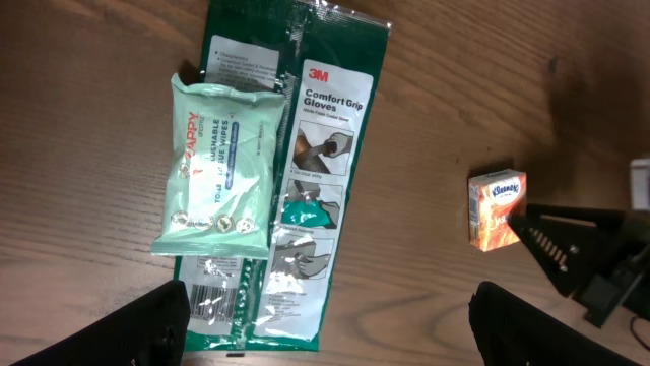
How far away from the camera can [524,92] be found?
332mm

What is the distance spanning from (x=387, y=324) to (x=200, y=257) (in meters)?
0.21

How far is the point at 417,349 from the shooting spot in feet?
1.21

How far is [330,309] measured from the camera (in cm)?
32.5

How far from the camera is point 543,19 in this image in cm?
32.0

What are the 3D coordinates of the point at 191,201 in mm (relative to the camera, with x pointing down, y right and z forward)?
(13, -97, 234)

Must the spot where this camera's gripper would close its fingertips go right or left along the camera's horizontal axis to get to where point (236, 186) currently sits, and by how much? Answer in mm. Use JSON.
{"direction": "left", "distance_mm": 66}

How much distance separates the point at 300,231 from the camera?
0.28 m

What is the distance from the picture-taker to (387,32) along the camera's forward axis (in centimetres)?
27.1

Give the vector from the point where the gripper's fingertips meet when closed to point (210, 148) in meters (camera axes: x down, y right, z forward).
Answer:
(-0.057, -0.079, 0.130)

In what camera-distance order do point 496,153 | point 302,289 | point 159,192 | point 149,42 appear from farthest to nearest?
1. point 496,153
2. point 302,289
3. point 159,192
4. point 149,42

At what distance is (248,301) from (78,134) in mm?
180

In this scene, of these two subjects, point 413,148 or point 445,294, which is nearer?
point 413,148

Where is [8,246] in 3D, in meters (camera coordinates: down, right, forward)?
(0.045, -0.230, 0.235)

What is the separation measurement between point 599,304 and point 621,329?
32.5cm

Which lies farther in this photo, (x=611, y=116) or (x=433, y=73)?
(x=611, y=116)

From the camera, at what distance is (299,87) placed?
253 mm

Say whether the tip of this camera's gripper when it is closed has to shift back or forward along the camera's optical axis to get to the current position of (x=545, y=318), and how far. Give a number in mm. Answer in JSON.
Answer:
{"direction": "back", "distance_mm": 25}

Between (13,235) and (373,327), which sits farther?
(373,327)

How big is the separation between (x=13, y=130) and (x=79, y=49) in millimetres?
71

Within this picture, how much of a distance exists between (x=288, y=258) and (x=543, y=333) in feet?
0.76

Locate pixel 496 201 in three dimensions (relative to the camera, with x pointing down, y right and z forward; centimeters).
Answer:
(1.8, 16.5, 32.4)

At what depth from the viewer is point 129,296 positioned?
0.27 metres

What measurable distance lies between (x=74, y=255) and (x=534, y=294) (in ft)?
1.58

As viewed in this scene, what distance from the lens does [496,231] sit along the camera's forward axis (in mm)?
333

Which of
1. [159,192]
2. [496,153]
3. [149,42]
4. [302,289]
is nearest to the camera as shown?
[149,42]

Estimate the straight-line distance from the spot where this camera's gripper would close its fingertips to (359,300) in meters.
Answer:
0.25
